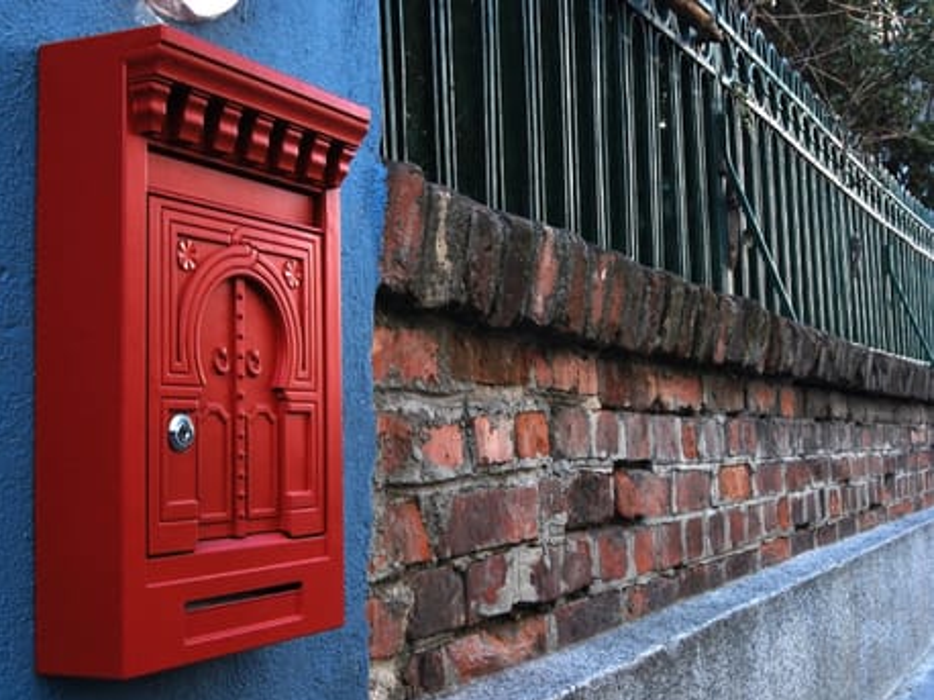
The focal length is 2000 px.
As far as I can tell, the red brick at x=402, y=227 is 181 cm from the camera.
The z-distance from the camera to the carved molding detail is 138 cm.
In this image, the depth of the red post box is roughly 135 cm.
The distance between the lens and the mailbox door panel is 139 cm.
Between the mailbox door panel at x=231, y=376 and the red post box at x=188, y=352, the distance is 5 cm.
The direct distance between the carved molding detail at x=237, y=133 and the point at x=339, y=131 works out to 11 cm.
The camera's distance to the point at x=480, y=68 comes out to 218 cm.
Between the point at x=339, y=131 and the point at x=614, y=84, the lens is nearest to the point at x=339, y=131.
